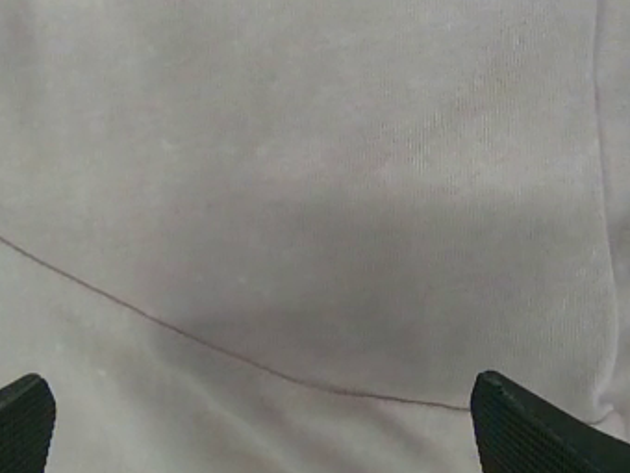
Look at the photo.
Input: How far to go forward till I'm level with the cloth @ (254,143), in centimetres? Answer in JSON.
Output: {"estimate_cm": 5.8}
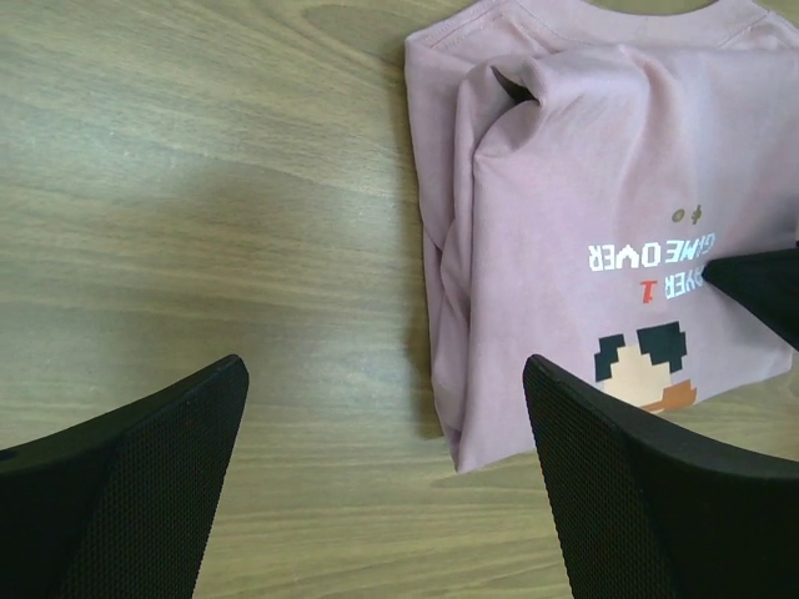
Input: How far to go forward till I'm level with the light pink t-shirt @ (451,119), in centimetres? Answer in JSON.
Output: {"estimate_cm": 12.6}
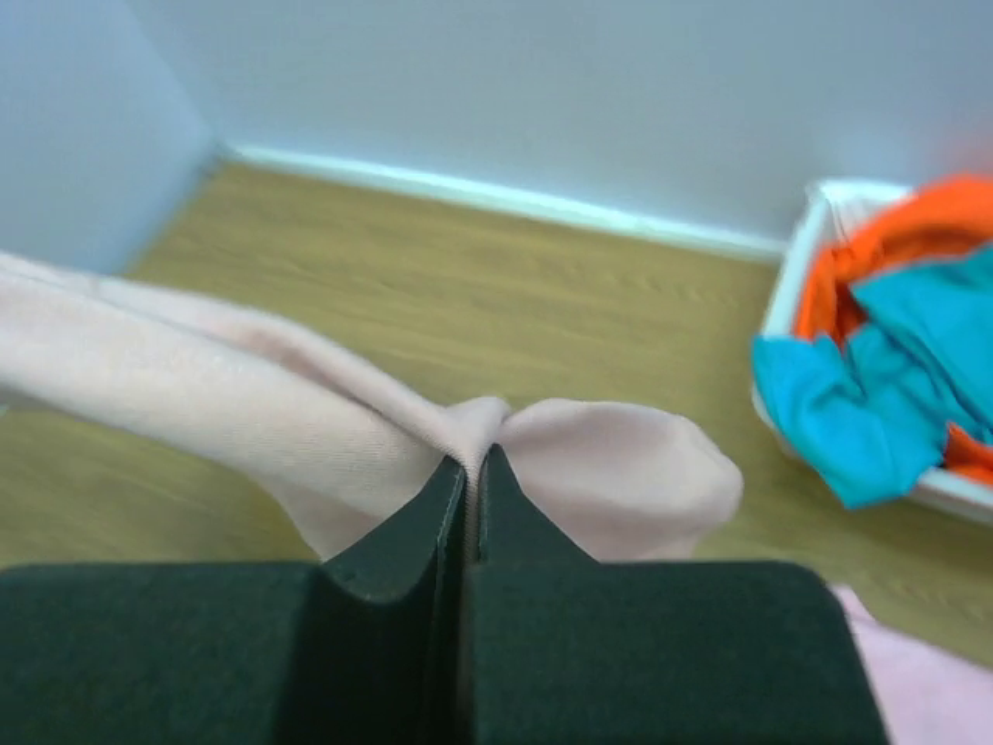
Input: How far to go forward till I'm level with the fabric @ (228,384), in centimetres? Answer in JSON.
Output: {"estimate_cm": 1.8}
